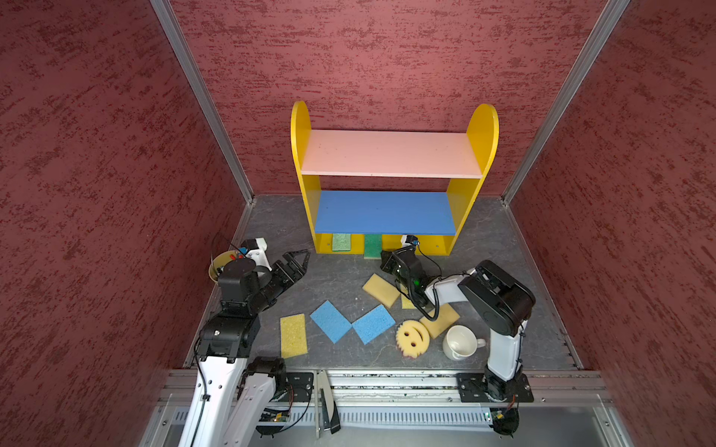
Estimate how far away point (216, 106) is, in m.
0.952
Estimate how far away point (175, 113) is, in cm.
79.5
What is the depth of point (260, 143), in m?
1.065
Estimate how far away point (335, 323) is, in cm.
85.3
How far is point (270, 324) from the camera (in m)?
0.867
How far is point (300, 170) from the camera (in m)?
0.726
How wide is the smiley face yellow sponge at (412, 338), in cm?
10.6
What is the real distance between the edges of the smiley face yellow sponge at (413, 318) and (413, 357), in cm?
10.9
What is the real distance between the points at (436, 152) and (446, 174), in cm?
9.5
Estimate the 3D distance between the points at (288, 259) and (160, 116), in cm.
54.8
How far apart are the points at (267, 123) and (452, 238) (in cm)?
79.4
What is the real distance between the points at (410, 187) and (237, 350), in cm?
96.3
